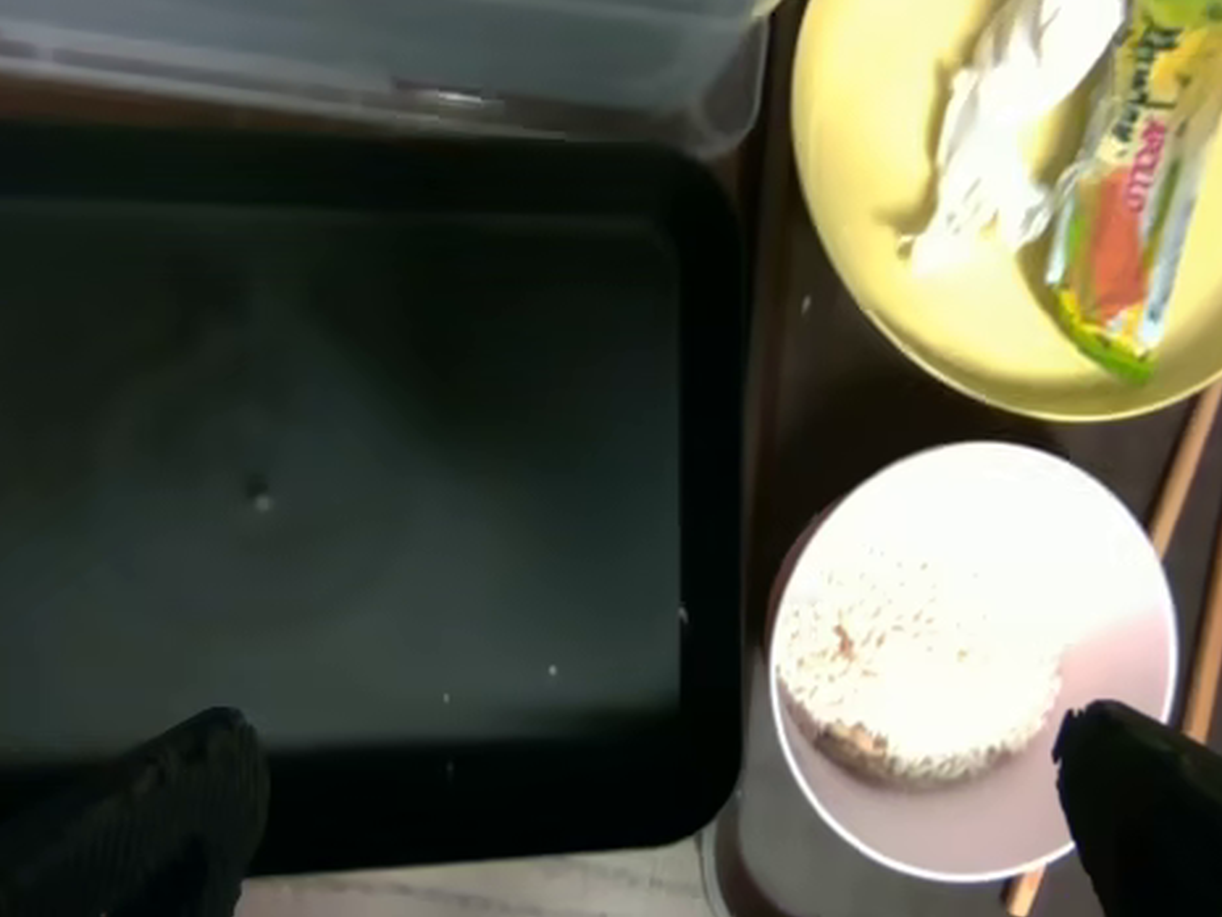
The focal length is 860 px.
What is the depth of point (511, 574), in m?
0.257
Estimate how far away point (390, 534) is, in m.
0.251
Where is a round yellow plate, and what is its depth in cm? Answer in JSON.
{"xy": [892, 27], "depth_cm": 26.7}
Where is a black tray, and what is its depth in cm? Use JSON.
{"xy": [277, 398], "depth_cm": 24.6}
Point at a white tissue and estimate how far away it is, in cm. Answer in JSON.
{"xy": [1044, 40], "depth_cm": 25.4}
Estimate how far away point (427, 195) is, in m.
0.246
